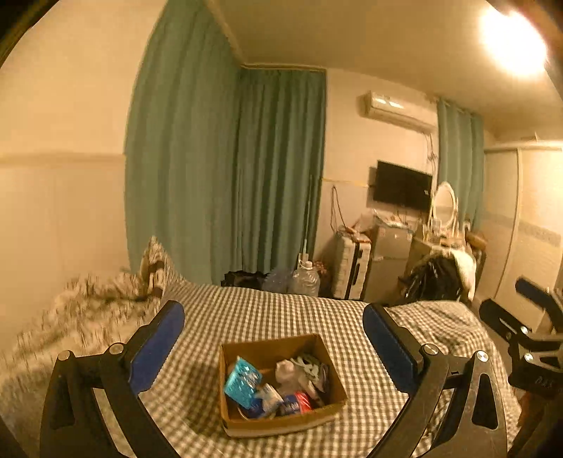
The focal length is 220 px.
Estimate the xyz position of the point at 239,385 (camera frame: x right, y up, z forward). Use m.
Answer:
(-0.063, -0.273, 0.340)

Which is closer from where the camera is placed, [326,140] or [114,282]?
[114,282]

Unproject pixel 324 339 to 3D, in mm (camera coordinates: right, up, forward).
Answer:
(143, -271, 545)

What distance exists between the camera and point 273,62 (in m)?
1.816

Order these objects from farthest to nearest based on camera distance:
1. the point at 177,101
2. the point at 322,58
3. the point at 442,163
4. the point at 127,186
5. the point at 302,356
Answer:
the point at 442,163 > the point at 322,58 > the point at 177,101 > the point at 127,186 > the point at 302,356

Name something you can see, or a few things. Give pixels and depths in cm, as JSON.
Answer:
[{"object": "checked bed", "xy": [267, 317], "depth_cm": 63.0}, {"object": "brown cardboard box", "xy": [327, 418], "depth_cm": 28.4}, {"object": "teal blister pack", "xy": [243, 382], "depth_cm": 35.0}]

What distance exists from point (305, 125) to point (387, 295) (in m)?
1.893

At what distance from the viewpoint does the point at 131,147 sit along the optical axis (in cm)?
67.2

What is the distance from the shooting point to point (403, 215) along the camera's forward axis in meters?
2.011

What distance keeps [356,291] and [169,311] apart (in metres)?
1.992

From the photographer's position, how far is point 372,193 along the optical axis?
203.5 centimetres

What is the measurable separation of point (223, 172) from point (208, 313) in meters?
1.534

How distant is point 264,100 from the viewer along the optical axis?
6.534 feet

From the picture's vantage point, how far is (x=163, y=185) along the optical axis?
39.57 inches

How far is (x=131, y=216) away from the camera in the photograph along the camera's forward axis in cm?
76.0

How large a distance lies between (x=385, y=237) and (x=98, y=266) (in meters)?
2.000

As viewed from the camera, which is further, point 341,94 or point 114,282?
point 341,94

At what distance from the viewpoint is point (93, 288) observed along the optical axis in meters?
0.456
